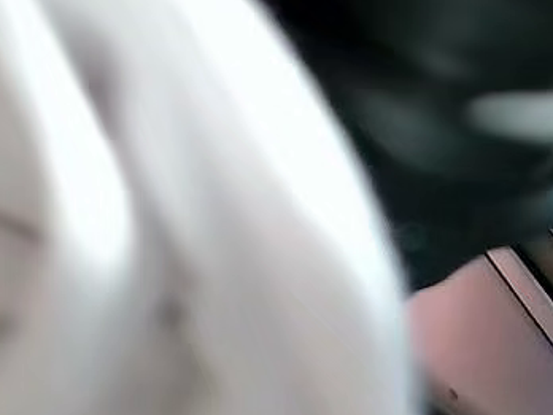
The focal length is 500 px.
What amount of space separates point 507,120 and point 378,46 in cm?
2.0

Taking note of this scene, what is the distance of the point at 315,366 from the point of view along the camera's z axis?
60mm

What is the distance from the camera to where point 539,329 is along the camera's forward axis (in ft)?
0.86

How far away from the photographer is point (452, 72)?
0.07 meters

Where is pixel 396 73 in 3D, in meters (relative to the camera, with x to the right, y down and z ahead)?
(0.015, -0.017, 0.071)

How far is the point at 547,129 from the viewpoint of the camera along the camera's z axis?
0.249 ft

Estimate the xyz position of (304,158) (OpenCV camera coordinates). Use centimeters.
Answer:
(0.3, -0.5, 6.0)

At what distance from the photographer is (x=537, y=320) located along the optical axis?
0.26 metres

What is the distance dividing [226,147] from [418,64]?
0.03 metres

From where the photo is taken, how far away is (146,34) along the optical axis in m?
0.06

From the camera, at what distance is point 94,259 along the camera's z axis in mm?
58

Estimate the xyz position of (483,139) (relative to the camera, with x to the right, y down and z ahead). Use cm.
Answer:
(2.7, -0.8, 7.5)

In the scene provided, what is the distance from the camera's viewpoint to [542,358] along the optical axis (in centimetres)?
25.6

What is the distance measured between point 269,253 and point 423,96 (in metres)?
0.03

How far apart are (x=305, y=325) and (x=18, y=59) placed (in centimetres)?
4.5

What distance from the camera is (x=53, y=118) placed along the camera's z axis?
0.06m
